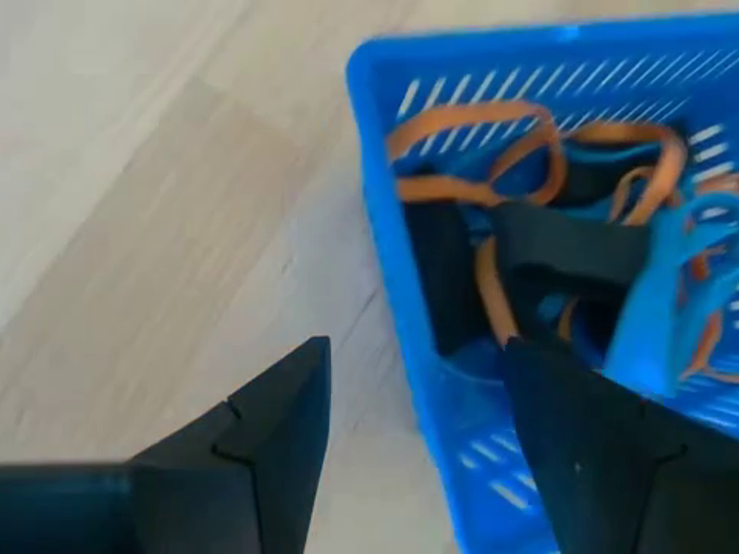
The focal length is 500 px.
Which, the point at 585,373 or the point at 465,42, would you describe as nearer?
the point at 585,373

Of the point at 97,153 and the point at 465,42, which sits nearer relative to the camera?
the point at 465,42

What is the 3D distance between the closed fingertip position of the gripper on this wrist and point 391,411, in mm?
54

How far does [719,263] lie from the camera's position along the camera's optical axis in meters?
0.15

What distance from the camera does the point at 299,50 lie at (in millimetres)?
169

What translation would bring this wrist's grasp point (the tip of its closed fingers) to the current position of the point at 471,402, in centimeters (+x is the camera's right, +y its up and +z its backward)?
(1.8, -2.0, -4.0)

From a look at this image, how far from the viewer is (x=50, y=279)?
141 millimetres

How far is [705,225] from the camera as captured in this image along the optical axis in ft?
0.47

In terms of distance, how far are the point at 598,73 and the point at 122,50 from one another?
0.14m

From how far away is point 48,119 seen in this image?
148 mm

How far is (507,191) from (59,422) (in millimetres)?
150

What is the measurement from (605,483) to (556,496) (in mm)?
17

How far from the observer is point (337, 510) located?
0.15 m

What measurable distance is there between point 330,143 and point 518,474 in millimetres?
115

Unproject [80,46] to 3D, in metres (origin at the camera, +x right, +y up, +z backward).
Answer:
(-0.088, 0.071, -0.153)

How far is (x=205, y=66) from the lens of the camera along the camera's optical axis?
161mm

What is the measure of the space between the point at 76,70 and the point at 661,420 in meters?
0.17

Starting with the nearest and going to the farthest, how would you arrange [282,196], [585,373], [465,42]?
[585,373] → [465,42] → [282,196]

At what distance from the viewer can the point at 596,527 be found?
7.2 centimetres

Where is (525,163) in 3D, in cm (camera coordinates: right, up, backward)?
(5.2, 3.7, -16.3)

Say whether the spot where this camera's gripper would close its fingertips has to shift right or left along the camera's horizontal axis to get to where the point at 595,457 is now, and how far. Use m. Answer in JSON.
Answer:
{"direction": "right", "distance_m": 0.020}

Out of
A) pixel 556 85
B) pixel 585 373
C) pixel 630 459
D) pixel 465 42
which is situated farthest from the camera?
pixel 556 85

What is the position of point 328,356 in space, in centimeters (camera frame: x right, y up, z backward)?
(-0.8, -1.5, -9.7)

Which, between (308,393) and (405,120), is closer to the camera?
(308,393)

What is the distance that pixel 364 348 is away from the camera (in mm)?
158

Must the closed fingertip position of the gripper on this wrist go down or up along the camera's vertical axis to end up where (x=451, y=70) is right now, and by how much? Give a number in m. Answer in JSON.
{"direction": "up", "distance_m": 0.066}

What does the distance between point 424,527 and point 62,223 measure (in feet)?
0.46
